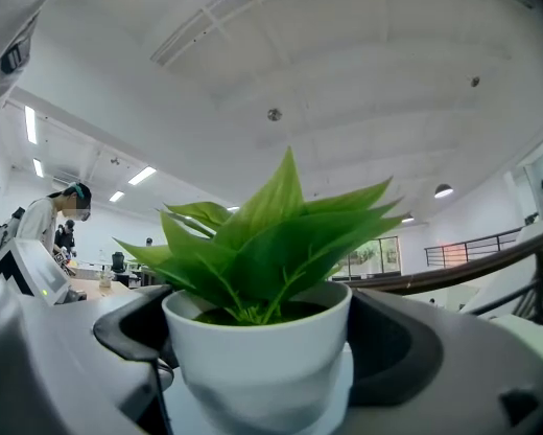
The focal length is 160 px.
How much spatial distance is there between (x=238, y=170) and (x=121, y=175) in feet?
11.935

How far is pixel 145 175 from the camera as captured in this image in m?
2.685

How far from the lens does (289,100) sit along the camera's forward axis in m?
2.294

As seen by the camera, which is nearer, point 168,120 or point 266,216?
point 266,216

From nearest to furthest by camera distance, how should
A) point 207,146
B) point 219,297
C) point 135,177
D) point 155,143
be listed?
point 219,297, point 155,143, point 207,146, point 135,177

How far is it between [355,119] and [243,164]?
7.998ft

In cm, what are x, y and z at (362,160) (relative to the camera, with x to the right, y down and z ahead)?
(242.5, -147.6, 374.3)

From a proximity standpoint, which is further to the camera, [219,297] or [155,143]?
[155,143]

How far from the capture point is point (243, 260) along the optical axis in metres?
0.074

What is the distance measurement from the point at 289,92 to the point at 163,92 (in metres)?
1.880

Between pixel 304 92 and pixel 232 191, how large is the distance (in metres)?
2.144

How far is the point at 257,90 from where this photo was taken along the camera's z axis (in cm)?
205.0

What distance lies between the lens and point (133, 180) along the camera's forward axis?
2.804 metres

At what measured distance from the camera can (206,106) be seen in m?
2.064

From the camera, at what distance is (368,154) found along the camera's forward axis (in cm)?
351.6

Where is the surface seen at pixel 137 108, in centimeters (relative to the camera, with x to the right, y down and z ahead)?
(-147.8, -123.0, 117.3)

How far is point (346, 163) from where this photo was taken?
153.40 inches

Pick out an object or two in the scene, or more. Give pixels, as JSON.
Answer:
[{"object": "white pot", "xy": [257, 368]}]
